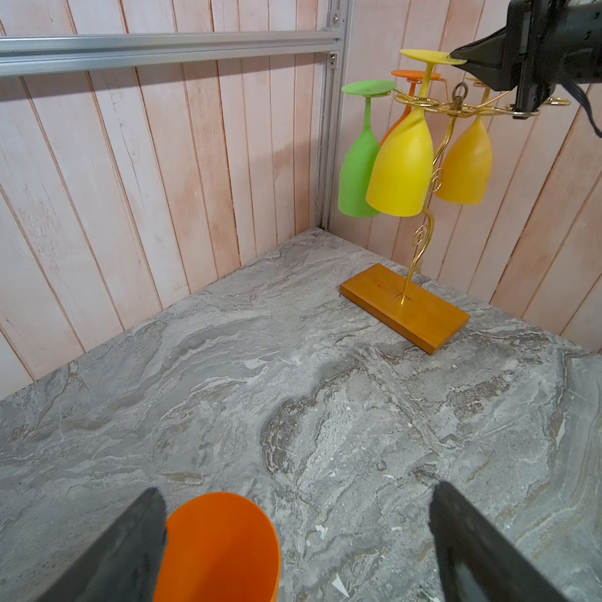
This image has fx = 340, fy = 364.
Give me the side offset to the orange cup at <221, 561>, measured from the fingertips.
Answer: left by 2.2 inches
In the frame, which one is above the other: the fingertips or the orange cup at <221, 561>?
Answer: the fingertips
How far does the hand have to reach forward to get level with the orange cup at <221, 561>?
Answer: about 3.5 inches
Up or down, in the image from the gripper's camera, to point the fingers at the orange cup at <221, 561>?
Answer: down
